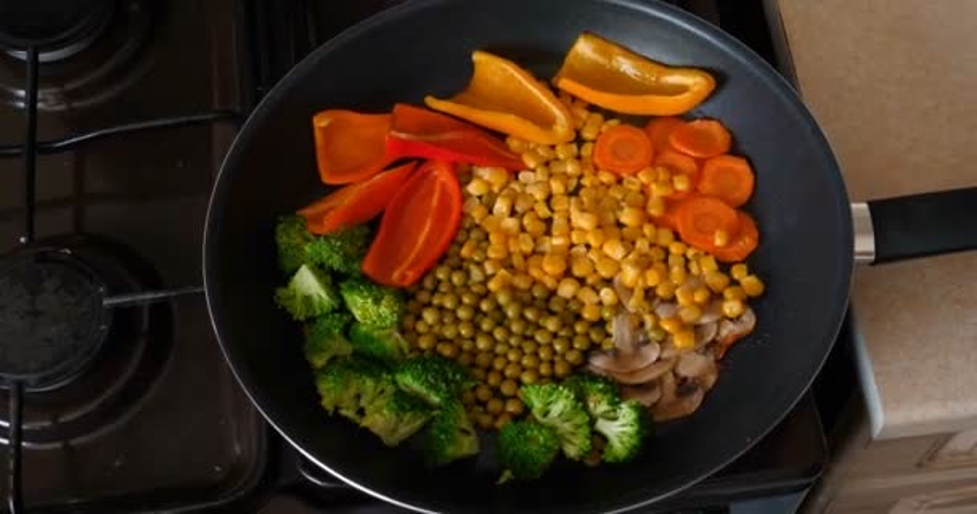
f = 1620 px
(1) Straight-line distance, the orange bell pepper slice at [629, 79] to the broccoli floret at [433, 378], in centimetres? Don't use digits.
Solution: seventeen centimetres
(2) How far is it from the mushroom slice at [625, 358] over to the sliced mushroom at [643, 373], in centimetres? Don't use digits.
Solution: one centimetre
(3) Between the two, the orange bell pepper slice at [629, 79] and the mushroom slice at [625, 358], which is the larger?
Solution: the orange bell pepper slice
